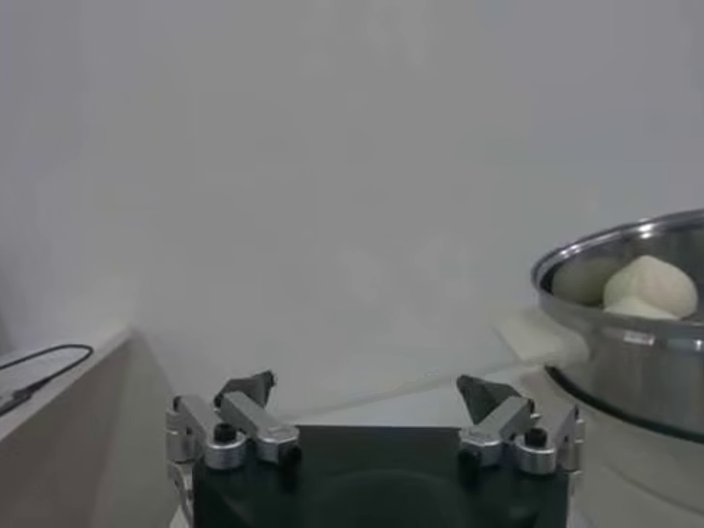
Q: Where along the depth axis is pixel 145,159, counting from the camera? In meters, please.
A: Roughly 0.619 metres
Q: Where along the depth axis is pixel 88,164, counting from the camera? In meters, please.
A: Roughly 0.619 metres
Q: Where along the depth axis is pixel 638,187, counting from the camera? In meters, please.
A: Roughly 0.639 metres
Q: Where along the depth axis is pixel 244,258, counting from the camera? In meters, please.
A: Roughly 0.647 metres
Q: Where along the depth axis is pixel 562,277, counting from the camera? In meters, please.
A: Roughly 0.435 metres
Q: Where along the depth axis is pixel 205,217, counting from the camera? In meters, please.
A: Roughly 0.635 metres
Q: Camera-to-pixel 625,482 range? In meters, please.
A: Roughly 0.324 metres
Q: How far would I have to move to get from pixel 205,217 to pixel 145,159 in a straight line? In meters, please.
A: Roughly 0.107 metres
